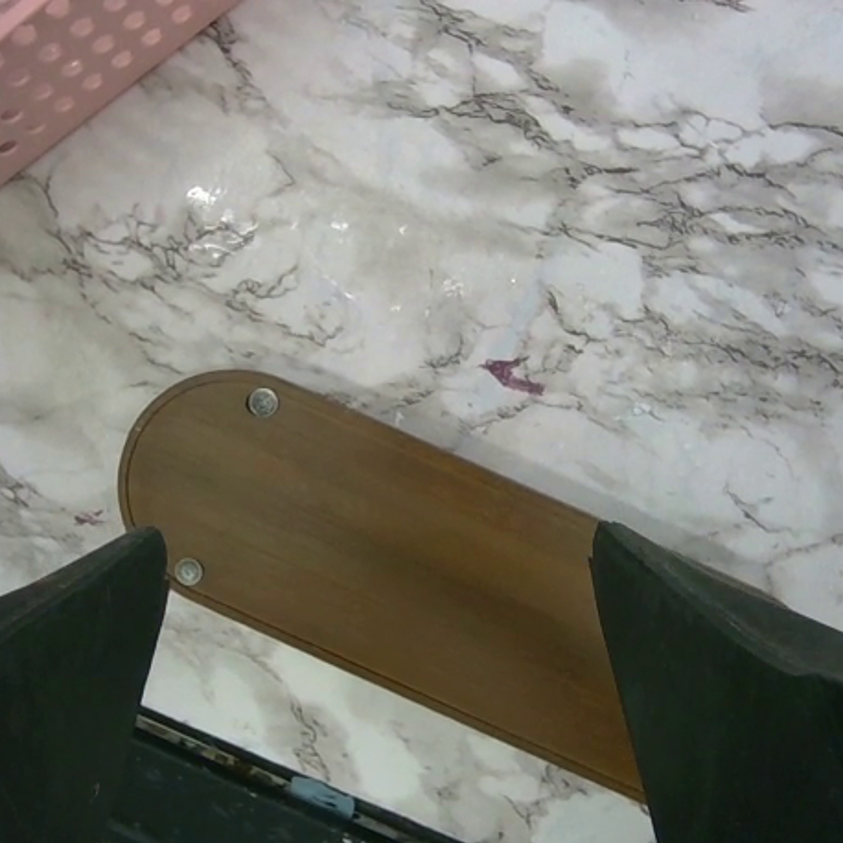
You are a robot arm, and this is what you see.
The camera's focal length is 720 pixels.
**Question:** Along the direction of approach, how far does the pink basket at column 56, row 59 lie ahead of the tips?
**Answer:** Looks like 190 millimeters.

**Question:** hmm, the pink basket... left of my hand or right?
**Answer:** Looks like left.

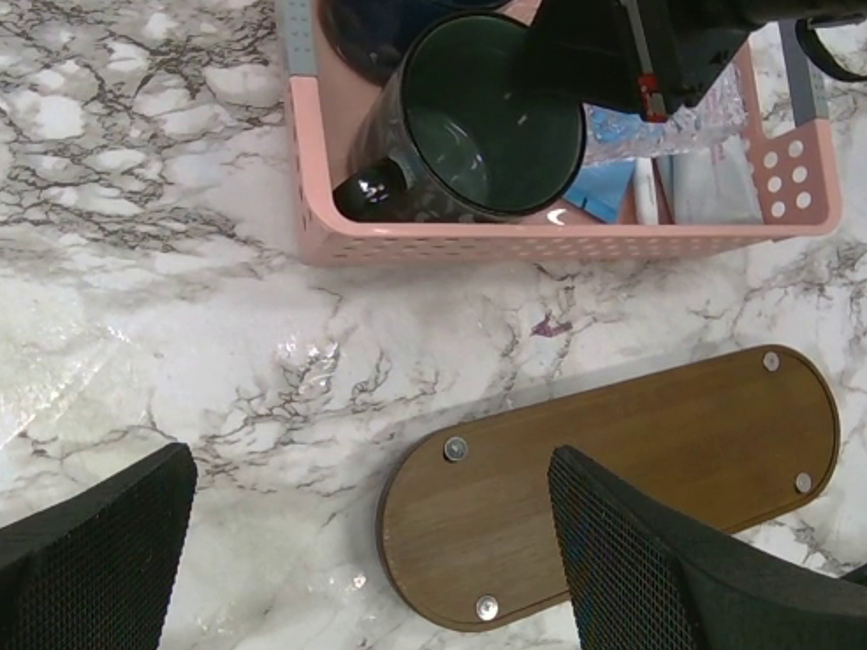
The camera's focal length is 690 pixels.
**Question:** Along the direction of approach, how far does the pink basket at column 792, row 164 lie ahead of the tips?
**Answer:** Looks like 264 millimeters.

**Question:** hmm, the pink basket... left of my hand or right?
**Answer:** Looks like right.

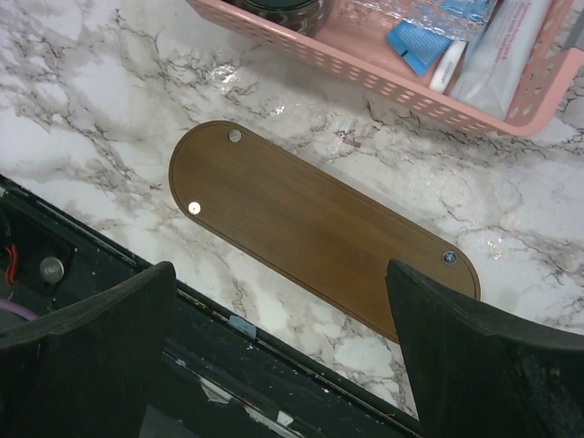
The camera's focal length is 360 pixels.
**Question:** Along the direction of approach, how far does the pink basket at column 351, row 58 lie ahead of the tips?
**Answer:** Looks like 157 millimeters.

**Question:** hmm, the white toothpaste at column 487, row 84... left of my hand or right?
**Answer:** Looks like right.

